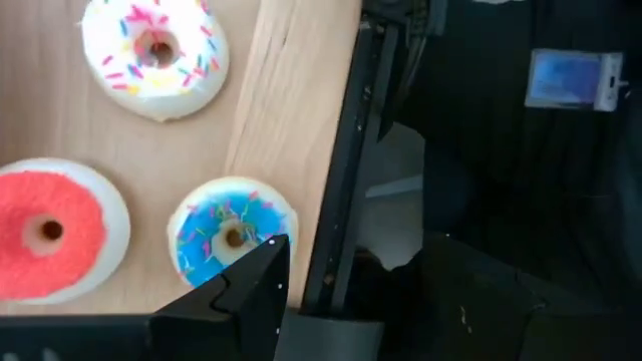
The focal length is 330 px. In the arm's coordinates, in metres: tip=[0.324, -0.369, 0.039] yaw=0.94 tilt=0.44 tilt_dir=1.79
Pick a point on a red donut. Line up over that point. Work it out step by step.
Red donut: pixel (45, 231)
Spot straight below the gripper: (313, 221)
Gap right in the image: about -0.102 m
Gap up in the image: about 0.004 m
Image right, in the arm's axes = (cos(yaw), sin(yaw)) = (cos(0.94), sin(0.94)) = (0.590, 0.808)
Image up, in the arm's axes = (-sin(yaw), cos(yaw)) = (-0.808, 0.590)
Move = gap right * image right + gap up * image up = -0.102 * (0.590, 0.808) + 0.004 * (-0.808, 0.590) = (-0.063, -0.080) m
Goal = tip + move = (0.324, -0.369) + (-0.063, -0.080) = (0.261, -0.449) m
Length of the move = sqrt((-0.063)^2 + (-0.080)^2) = 0.102 m
Lined up before the move (within 0.02 m)? 0.102 >= 0.02, so no
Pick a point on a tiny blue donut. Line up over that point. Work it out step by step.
Tiny blue donut: pixel (231, 236)
Spot straight below the gripper: (313, 221)
Gap right in the image: about -0.040 m
Gap up in the image: about -0.002 m
Image right, in the arm's axes = (cos(yaw), sin(yaw)) = (cos(0.94), sin(0.94)) = (0.590, 0.808)
Image up, in the arm's axes = (-sin(yaw), cos(yaw)) = (-0.808, 0.590)
Move = gap right * image right + gap up * image up = -0.040 * (0.590, 0.808) + (-0.002) * (-0.808, 0.590) = (-0.022, -0.034) m
Goal = tip + move = (0.324, -0.369) + (-0.022, -0.034) = (0.302, -0.403) m
Length of the move = sqrt((-0.022)^2 + (-0.034)^2) = 0.040 m
Lined up before the move (within 0.02 m)? 0.040 >= 0.02, so no
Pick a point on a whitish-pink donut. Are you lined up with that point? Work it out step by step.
Whitish-pink donut: pixel (155, 50)
Spot straight below the gripper: (313, 221)
Gap right in the image: about -0.068 m
Gap up in the image: about 0.073 m
Image right, in the arm's axes = (cos(yaw), sin(yaw)) = (cos(0.94), sin(0.94)) = (0.590, 0.808)
Image up, in the arm's axes = (-sin(yaw), cos(yaw)) = (-0.808, 0.590)
Move = gap right * image right + gap up * image up = -0.068 * (0.590, 0.808) + 0.073 * (-0.808, 0.590) = (-0.099, -0.012) m
Goal = tip + move = (0.324, -0.369) + (-0.099, -0.012) = (0.225, -0.381) m
Length of the move = sqrt((-0.099)^2 + (-0.012)^2) = 0.100 m
Lined up (within 0.02 m)? 0.100 >= 0.02, so no
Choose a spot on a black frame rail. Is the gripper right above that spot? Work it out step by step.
Black frame rail: pixel (341, 171)
Spot straight below the gripper: (313, 221)
Gap right in the image: about 0.015 m
Gap up in the image: about 0.024 m
Image right, in the arm's axes = (cos(yaw), sin(yaw)) = (cos(0.94), sin(0.94)) = (0.590, 0.808)
Image up, in the arm's axes = (-sin(yaw), cos(yaw)) = (-0.808, 0.590)
Move = gap right * image right + gap up * image up = 0.015 * (0.590, 0.808) + 0.024 * (-0.808, 0.590) = (-0.011, 0.026) m
Goal = tip + move = (0.324, -0.369) + (-0.011, 0.026) = (0.313, -0.343) m
Length of the move = sqrt((-0.011)^2 + 0.026^2) = 0.028 m
Lined up (within 0.02 m)? 0.028 >= 0.02, so no
